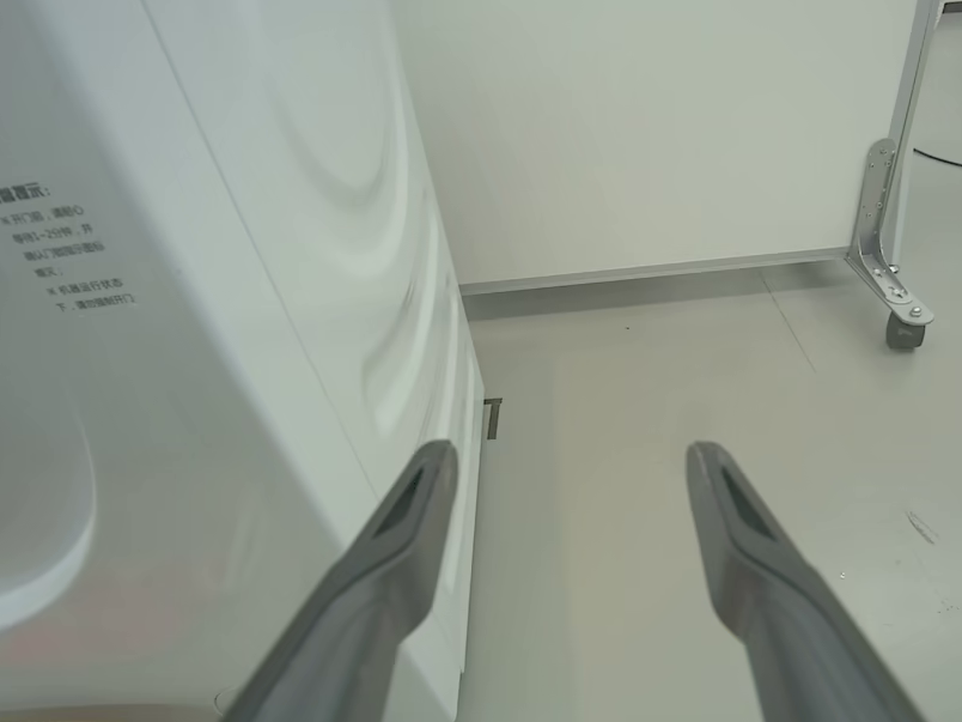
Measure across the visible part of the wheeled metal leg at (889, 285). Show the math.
True size ≈ 24.7 cm
Edges: (865, 171), (903, 349)
Apparent size = √((903 − 865)² + (349 − 171)²) = 182 px
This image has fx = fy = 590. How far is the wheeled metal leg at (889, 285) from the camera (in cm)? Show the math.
Distance from the camera = focal length × true size ÷ apparent size = 590 × 24.7 ÷ 182 = 80.1 cm
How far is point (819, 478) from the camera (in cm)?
62.3
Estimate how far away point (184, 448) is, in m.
0.235
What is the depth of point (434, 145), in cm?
73.5
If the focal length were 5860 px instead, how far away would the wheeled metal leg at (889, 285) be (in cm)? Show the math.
Distance from the camera = focal length × true size ÷ apparent size = 5860 × 24.7 ÷ 182 = 795.3 cm
